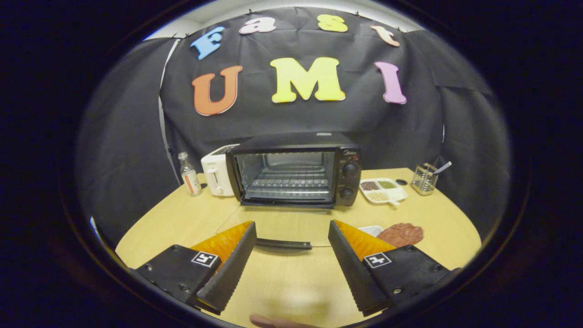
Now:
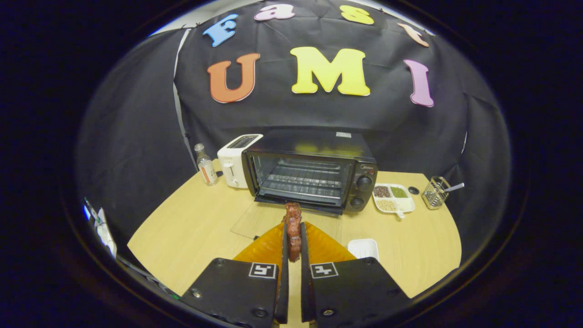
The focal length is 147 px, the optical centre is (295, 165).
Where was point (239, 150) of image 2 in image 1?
[223, 155]
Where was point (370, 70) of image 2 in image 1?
[344, 75]
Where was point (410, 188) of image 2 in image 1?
[397, 181]
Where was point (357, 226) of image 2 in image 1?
[352, 219]
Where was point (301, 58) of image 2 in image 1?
[280, 70]
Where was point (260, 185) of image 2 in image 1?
[245, 188]
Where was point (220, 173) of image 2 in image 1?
[204, 184]
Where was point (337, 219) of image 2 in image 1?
[330, 215]
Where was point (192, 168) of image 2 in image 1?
[175, 183]
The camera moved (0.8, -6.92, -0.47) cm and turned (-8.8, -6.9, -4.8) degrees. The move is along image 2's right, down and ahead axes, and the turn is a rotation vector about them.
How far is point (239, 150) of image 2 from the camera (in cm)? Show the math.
Match in image 1: (223, 155)
Lens distortion: too large to triangulate
Depth: about 47.5 cm
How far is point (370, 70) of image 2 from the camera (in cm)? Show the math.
Match in image 1: (344, 75)
Lens distortion: too large to triangulate
Depth: about 46.4 cm
